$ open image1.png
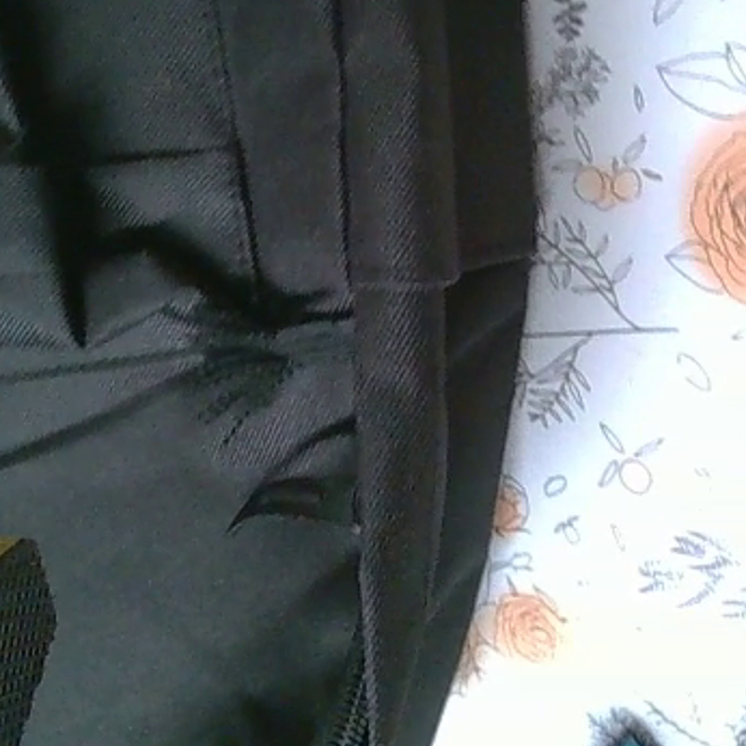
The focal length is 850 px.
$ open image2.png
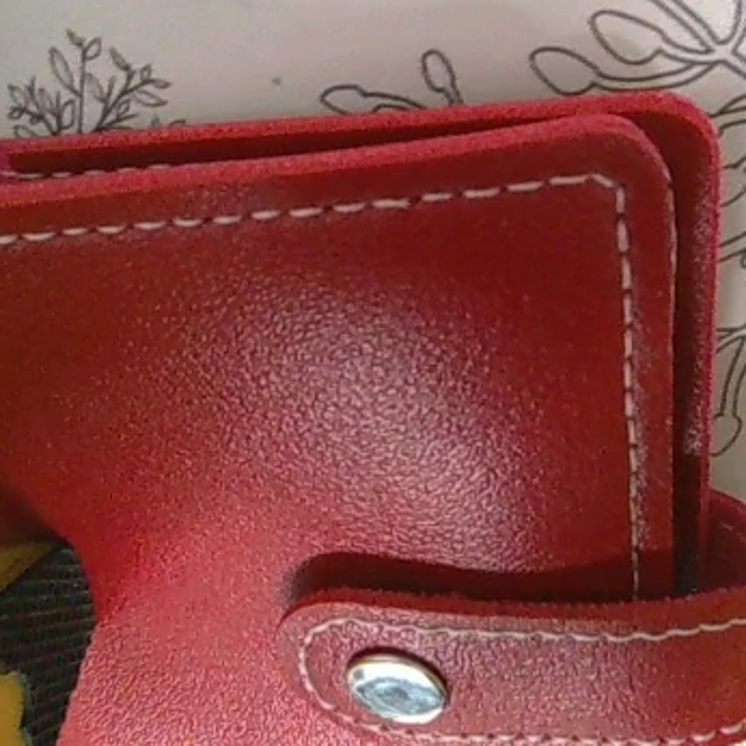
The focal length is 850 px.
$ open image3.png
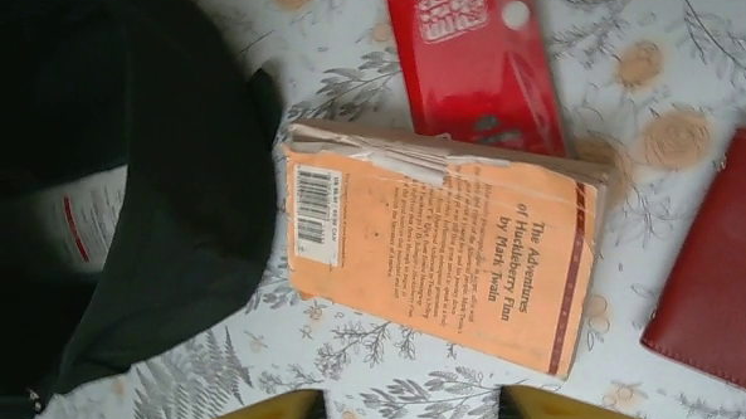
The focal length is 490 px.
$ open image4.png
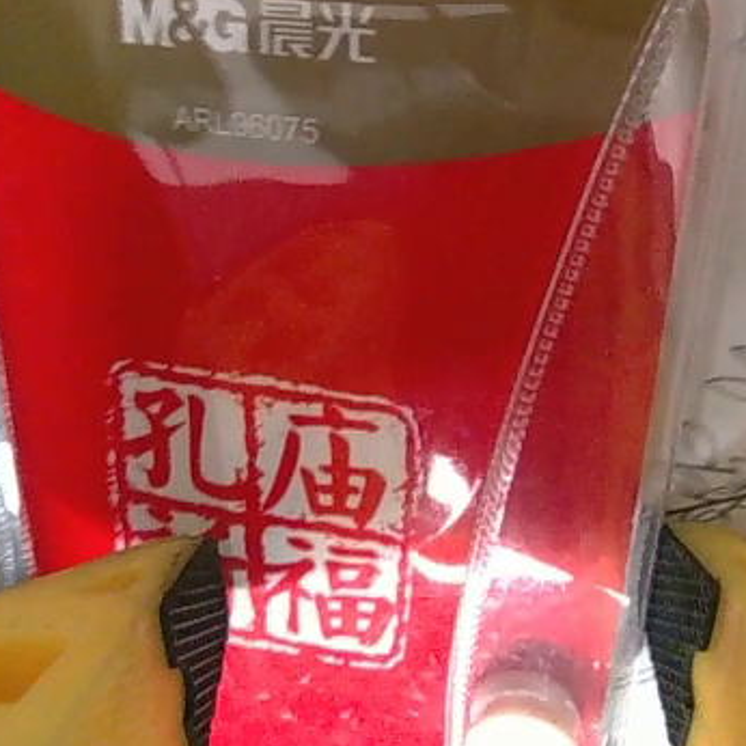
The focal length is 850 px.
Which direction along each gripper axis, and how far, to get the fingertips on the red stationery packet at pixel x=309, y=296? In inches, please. left: 0.5; up: 1.3; forward: 0.1
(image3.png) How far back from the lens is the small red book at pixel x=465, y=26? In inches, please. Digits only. 10.0
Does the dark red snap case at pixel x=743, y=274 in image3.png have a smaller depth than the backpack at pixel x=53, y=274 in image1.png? yes
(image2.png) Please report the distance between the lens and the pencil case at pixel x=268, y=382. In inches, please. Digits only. 2.8
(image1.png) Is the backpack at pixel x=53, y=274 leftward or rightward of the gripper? left
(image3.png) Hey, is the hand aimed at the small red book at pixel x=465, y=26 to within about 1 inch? no
